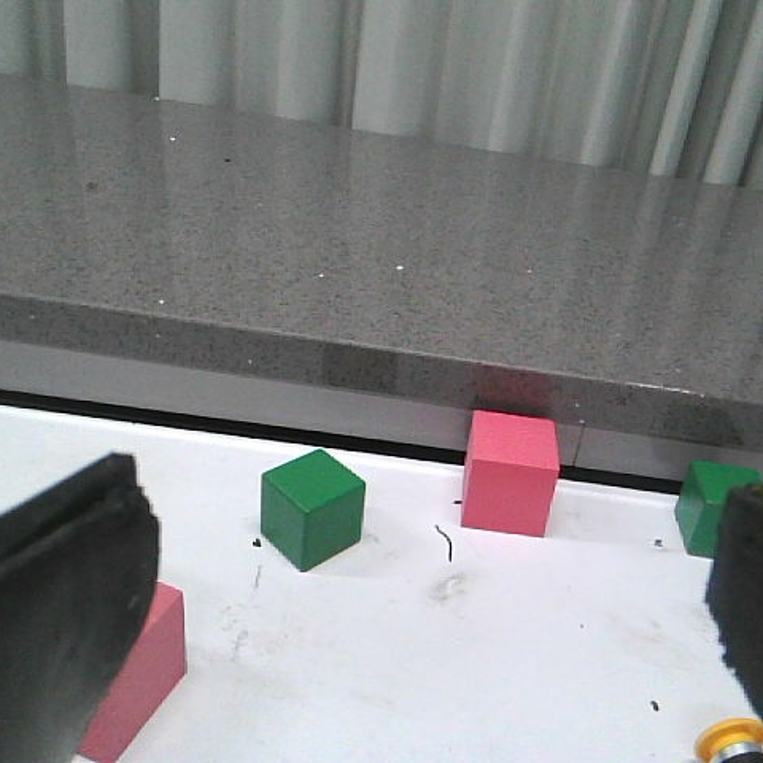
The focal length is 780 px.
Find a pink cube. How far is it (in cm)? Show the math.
Pixel: (512, 457)
Edges: (503, 531), (518, 416)
Apparent size = √((518 − 503)² + (531 − 416)²) = 116 px
Real size ≈ 8.2 cm
Distance from the camera = focal length × real size ÷ apparent size = 780 × 8.2 ÷ 116 = 55.1 cm
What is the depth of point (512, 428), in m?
0.555
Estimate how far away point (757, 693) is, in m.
0.092
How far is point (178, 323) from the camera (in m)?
0.565
